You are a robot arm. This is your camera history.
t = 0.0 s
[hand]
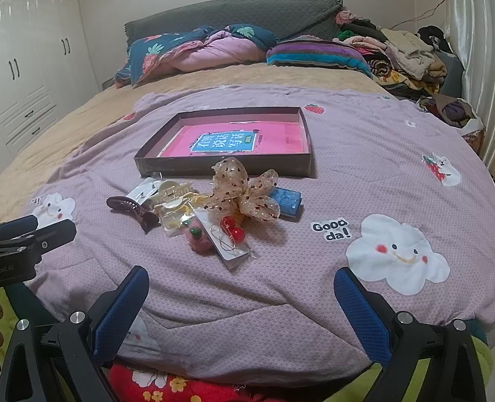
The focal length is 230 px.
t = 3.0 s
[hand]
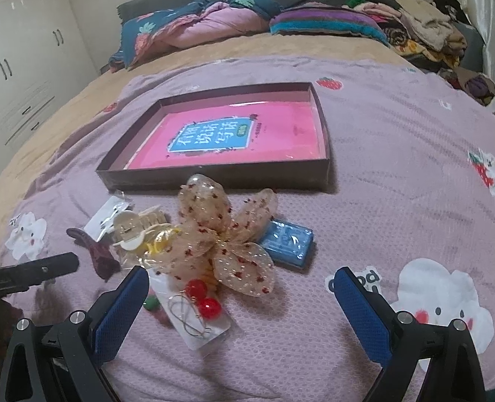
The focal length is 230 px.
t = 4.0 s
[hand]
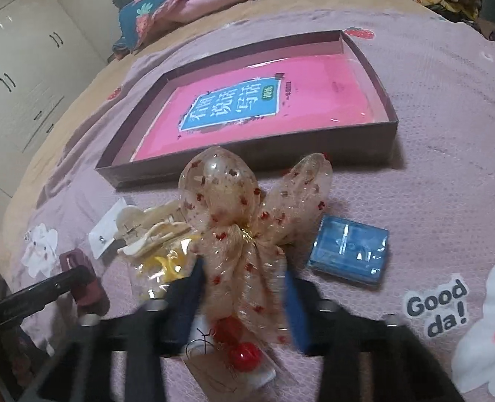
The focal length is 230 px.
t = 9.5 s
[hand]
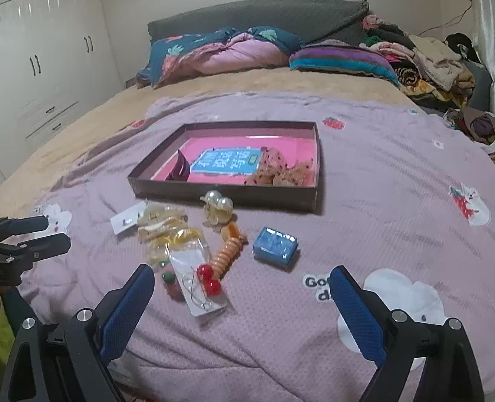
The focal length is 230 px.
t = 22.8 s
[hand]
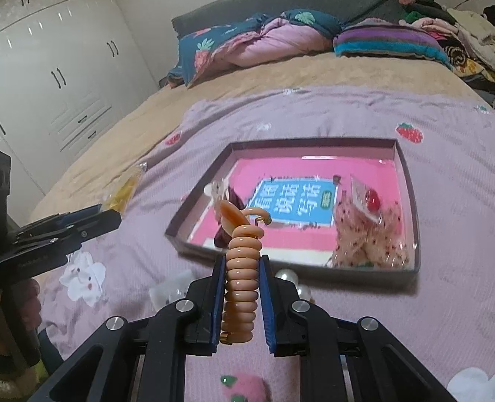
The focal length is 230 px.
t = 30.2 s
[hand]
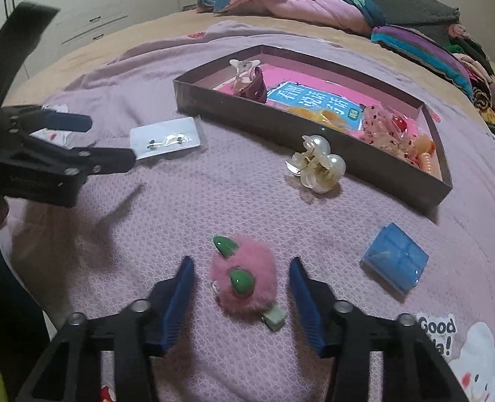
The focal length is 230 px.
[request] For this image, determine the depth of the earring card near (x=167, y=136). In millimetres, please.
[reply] 192 millimetres
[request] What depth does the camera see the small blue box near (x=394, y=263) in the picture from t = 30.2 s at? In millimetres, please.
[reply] 120 millimetres
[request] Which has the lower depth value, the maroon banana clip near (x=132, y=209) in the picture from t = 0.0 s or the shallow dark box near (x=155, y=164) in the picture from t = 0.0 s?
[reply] the maroon banana clip
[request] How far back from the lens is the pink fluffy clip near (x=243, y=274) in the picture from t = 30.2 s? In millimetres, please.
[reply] 101 millimetres
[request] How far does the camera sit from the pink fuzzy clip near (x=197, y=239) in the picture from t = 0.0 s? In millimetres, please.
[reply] 245 millimetres
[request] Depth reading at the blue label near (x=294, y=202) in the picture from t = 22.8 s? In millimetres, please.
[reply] 310 millimetres
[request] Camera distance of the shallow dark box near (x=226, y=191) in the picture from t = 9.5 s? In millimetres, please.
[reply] 306 millimetres
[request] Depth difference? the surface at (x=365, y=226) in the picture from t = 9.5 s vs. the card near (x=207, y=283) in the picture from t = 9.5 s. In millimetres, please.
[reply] 53 millimetres
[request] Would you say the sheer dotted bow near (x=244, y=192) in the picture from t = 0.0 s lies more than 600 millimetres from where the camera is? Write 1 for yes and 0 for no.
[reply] 0
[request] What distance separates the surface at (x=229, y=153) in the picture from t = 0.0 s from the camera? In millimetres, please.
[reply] 415 millimetres
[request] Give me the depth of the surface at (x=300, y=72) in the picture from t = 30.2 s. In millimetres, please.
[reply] 343 millimetres
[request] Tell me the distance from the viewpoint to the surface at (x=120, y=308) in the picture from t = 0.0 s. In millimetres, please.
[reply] 77 millimetres
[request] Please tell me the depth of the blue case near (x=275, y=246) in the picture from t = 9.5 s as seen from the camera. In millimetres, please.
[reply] 237 millimetres
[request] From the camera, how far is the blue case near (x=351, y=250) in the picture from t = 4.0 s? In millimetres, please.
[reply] 111 millimetres
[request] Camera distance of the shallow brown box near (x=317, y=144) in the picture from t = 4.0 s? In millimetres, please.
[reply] 149 millimetres
